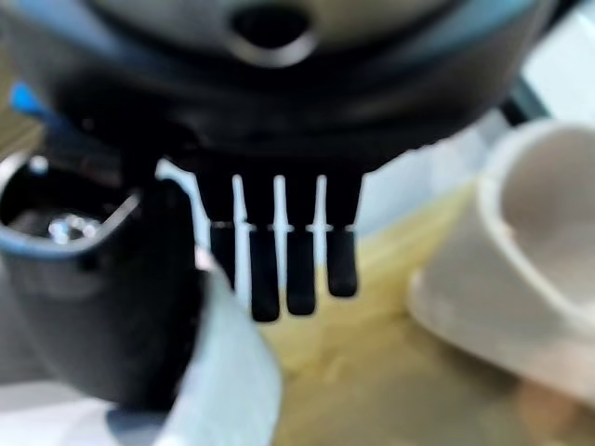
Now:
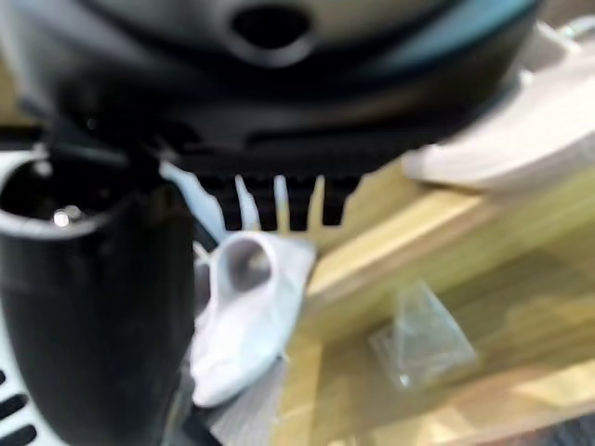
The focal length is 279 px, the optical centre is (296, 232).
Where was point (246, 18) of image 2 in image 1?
on the gripper
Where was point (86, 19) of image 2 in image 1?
on the gripper
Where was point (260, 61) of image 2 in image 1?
on the gripper
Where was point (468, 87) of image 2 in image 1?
on the gripper
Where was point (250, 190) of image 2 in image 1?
on the gripper
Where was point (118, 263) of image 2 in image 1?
on the gripper
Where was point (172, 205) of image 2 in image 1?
on the gripper
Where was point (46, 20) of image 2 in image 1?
on the gripper
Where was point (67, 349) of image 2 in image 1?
moved
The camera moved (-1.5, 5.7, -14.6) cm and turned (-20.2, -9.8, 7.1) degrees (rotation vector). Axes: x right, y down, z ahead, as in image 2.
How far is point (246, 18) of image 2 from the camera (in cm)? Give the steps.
Same point in image 1: it moves with the camera, so can't triangulate
Depth by eye: about 4.1 cm
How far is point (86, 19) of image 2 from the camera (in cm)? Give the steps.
Same point in image 1: it moves with the camera, so can't triangulate
Depth by eye: about 4.1 cm
